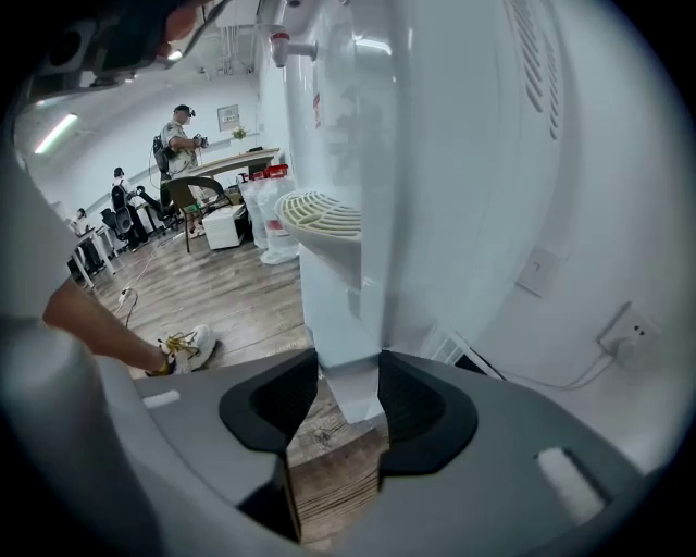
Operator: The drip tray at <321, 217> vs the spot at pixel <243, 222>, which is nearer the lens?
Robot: the drip tray at <321, 217>
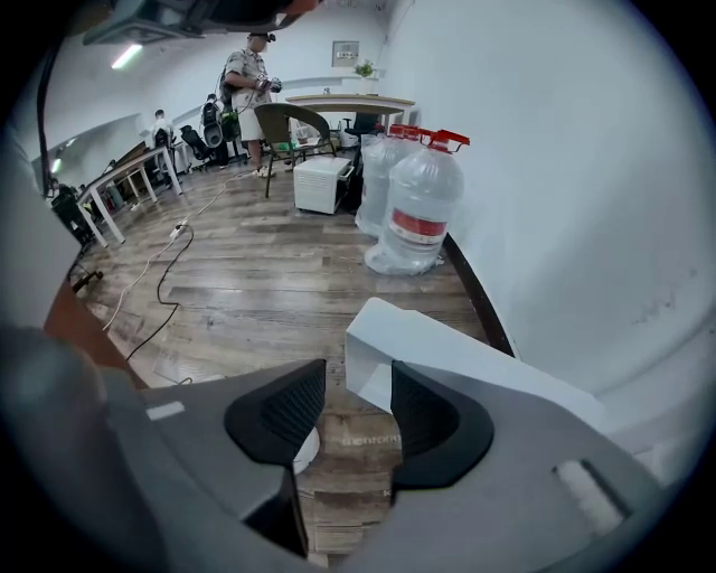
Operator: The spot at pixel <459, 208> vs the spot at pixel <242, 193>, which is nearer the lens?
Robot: the spot at pixel <459, 208>
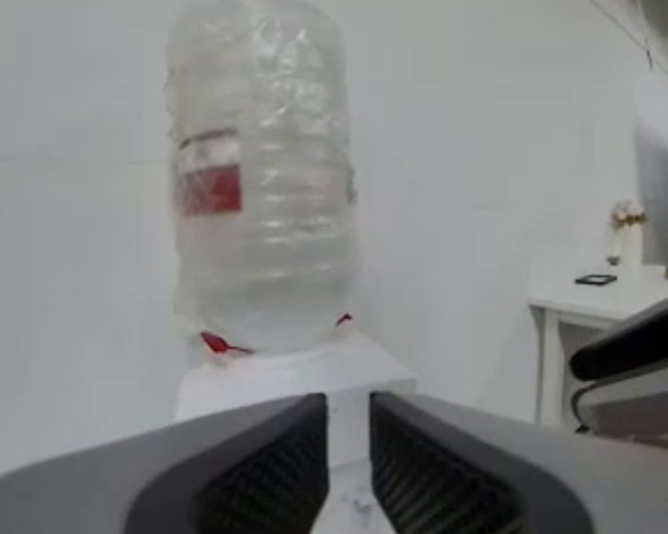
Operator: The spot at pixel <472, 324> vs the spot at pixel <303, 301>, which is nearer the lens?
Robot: the spot at pixel <303, 301>
